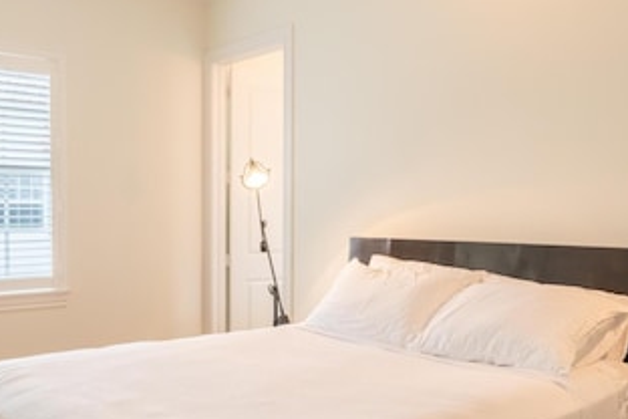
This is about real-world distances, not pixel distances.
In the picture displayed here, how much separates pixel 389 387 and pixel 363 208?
172 centimetres

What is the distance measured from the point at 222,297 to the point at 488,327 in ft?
8.37

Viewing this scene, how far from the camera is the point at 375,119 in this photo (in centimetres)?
359

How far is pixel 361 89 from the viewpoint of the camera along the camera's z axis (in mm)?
3668

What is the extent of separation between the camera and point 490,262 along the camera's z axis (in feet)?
9.74

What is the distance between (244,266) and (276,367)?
241 centimetres

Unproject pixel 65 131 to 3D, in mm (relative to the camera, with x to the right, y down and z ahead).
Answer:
(-1550, -476, 4077)

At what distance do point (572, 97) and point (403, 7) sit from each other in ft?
3.45

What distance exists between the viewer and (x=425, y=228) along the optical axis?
3.35 metres

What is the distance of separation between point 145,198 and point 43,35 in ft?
3.89

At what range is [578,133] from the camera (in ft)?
9.26

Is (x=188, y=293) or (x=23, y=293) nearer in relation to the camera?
(x=23, y=293)

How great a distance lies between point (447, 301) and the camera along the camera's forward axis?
9.09ft

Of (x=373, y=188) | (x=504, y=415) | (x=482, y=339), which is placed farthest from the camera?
(x=373, y=188)

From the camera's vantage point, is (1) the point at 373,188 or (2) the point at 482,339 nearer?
(2) the point at 482,339

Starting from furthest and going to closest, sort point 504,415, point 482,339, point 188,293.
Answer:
point 188,293 → point 482,339 → point 504,415

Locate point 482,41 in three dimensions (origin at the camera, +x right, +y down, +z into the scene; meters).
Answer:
(0.77, -0.77, 3.16)

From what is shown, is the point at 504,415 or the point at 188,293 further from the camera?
the point at 188,293

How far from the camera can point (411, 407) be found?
179 cm

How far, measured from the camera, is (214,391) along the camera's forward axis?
193 cm

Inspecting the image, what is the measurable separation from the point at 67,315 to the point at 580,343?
3035 mm

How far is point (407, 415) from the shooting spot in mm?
1714

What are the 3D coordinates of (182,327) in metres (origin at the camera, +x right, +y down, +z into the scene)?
(-0.94, 0.84, 4.62)
